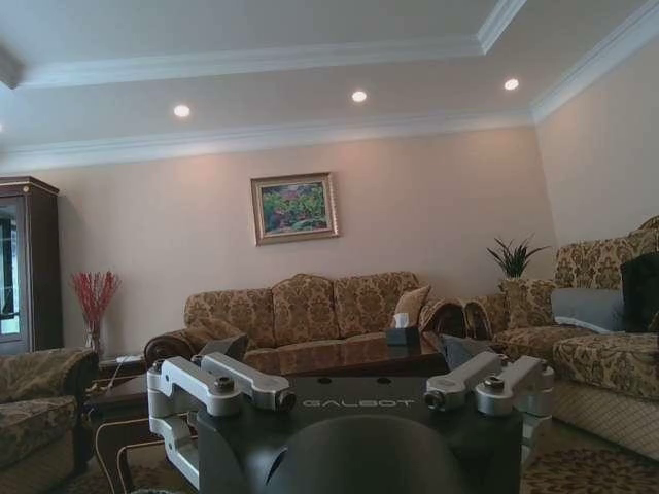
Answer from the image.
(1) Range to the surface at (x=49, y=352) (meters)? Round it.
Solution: 2.2
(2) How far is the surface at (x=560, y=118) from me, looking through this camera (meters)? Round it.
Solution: 3.8
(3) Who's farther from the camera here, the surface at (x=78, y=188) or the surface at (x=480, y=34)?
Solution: surface at (x=78, y=188)
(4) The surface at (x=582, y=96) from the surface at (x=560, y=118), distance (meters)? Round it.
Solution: 0.3
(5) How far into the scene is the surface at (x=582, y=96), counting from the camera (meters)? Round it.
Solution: 3.5
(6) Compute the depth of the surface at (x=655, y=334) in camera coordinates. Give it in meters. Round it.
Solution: 1.7
